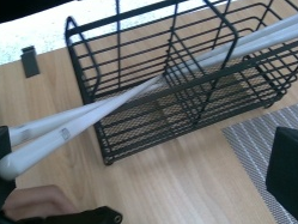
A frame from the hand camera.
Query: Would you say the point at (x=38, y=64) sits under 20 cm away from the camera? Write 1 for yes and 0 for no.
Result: 0
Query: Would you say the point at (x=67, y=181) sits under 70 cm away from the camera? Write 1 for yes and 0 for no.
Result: 1
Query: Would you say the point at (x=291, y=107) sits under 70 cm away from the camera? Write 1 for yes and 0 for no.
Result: 1
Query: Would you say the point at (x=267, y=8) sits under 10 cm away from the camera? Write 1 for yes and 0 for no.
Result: 0
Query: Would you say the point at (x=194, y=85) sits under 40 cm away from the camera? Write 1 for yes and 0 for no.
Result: 1
